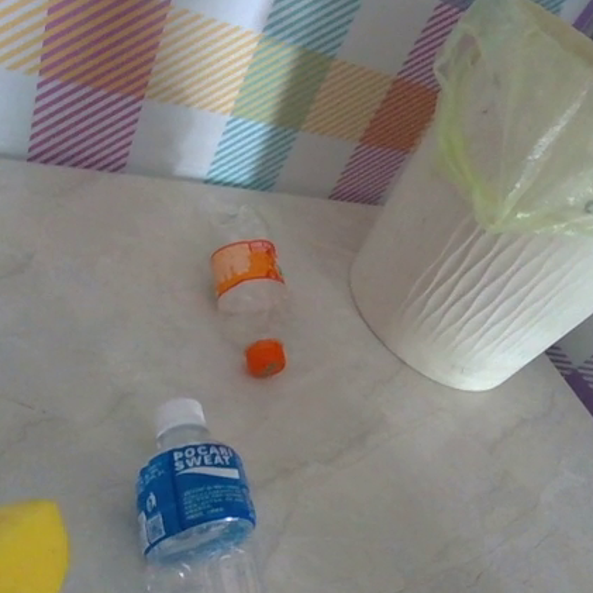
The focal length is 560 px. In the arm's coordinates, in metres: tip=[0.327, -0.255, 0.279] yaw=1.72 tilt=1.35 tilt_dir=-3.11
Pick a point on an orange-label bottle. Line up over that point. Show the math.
Orange-label bottle: at (244, 261)
Where the gripper would land: below the image
Offset right in the image ~ 0.013 m
Offset up in the image ~ 0.335 m
Image right, in the arm's axes = (cos(yaw), sin(yaw)) = (cos(1.72), sin(1.72)) = (-0.149, 0.989)
Image up, in the arm's axes = (-sin(yaw), cos(yaw)) = (-0.989, -0.149)
Move = offset right * image right + offset up * image up = 0.013 * (-0.149, 0.989) + 0.335 * (-0.989, -0.149) = (-0.333, -0.037) m
Goal = tip + move = (0.327, -0.255) + (-0.333, -0.037) = (-0.006, -0.292) m
Distance to move = sqrt((-0.333)**2 + (-0.037)**2) = 0.335 m
Lined up before moving (within 0.02 m)? 0.335 >= 0.02, so no
